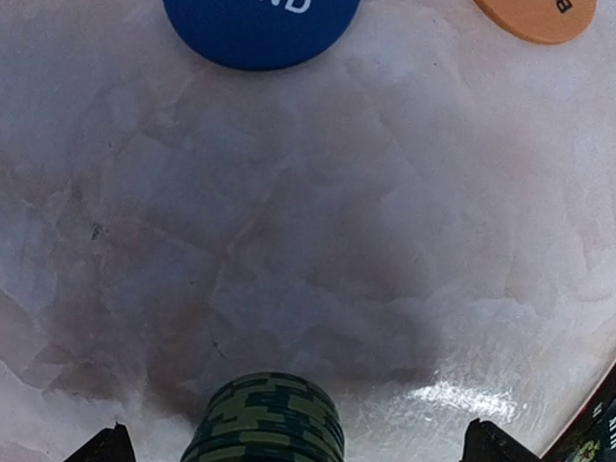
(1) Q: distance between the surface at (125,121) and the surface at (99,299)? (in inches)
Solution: 1.9 inches.
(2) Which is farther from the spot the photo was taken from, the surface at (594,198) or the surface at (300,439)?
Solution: The surface at (594,198).
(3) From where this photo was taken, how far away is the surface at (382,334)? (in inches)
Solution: 4.2 inches.
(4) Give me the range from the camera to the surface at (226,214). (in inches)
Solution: 3.9 inches.
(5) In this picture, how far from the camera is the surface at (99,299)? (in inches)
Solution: 4.0 inches.
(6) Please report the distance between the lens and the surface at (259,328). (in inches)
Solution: 4.1 inches.
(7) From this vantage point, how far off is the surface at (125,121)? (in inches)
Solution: 3.7 inches.
